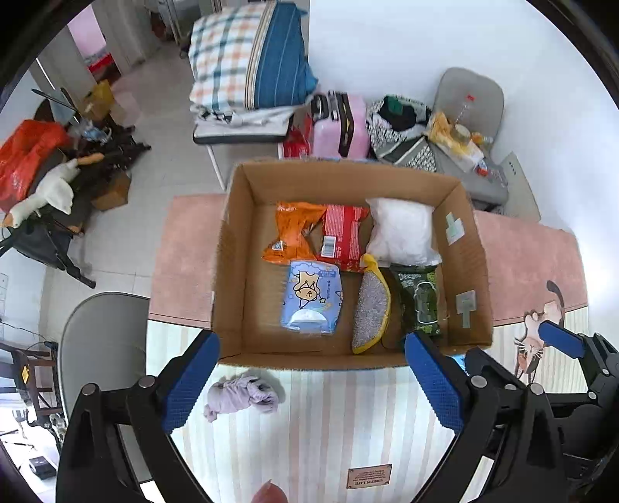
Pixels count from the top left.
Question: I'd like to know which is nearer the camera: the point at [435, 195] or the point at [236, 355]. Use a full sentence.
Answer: Weighing the point at [435, 195] against the point at [236, 355] for camera distance, the nearer is the point at [236, 355].

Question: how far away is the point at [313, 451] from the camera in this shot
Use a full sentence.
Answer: Along the camera's viewing axis, the point at [313, 451] is 267mm out.

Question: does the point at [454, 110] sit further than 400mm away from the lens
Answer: Yes.

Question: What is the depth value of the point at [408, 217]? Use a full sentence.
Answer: The point at [408, 217] appears at a camera distance of 308mm.

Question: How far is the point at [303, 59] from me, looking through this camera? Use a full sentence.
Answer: The camera sees the point at [303, 59] at a depth of 656mm.

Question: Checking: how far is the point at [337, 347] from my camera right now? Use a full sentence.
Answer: The point at [337, 347] appears at a camera distance of 308mm.

